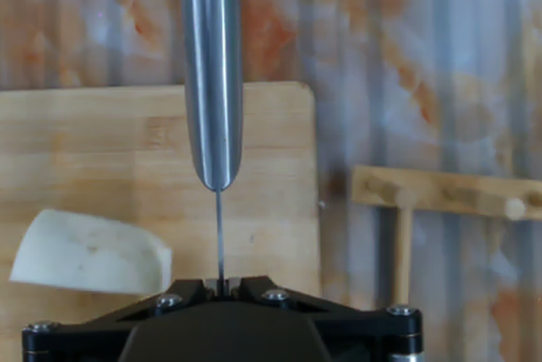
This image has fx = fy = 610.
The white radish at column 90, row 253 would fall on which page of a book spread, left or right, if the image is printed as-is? left
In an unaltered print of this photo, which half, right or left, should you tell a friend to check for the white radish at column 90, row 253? left
